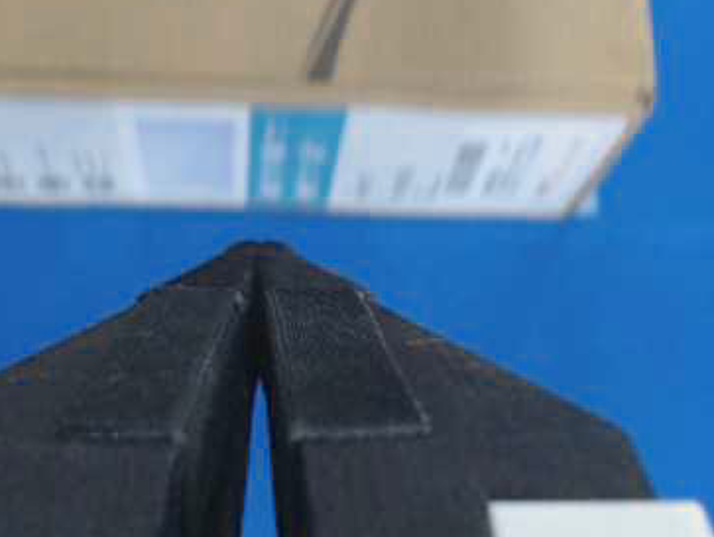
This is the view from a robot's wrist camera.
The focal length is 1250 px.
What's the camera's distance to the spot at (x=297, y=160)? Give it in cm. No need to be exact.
31

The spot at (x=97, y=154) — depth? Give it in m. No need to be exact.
0.30

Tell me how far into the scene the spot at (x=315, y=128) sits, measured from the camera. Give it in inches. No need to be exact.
11

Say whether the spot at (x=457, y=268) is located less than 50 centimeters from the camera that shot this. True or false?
True

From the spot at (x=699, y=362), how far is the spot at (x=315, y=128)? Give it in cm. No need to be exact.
13

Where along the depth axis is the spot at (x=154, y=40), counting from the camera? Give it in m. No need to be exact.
0.27

